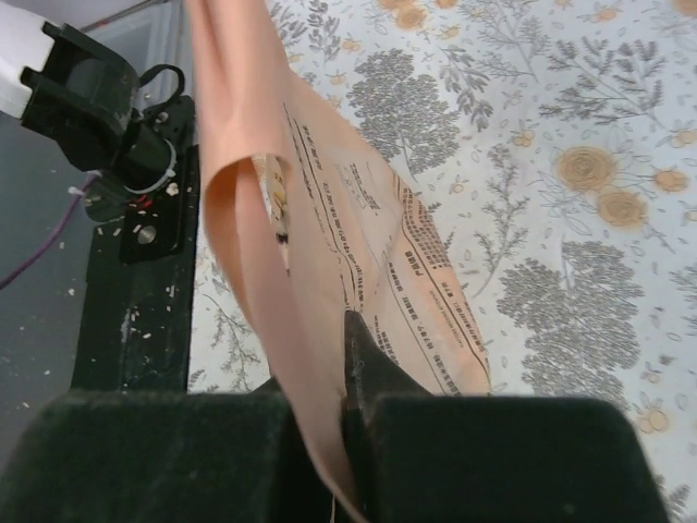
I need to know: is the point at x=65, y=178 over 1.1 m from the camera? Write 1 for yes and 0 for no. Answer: 0
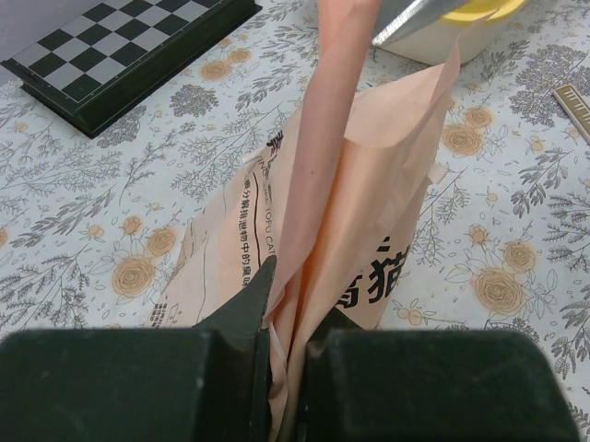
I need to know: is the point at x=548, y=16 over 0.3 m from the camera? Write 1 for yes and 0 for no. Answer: 1
